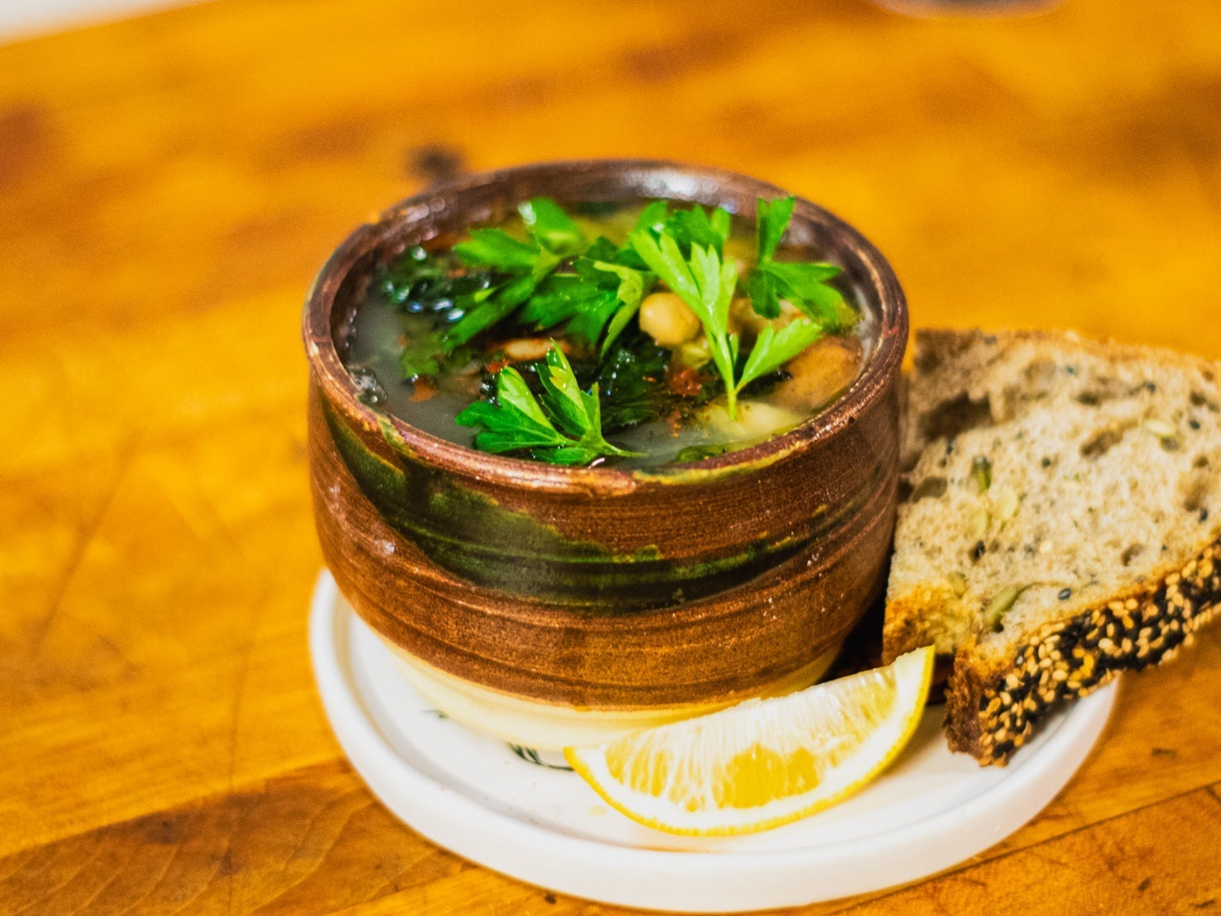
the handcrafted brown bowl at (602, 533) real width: 4.2 inches.
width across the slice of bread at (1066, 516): 3.7 inches.
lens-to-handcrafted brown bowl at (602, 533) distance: 14.7 inches.
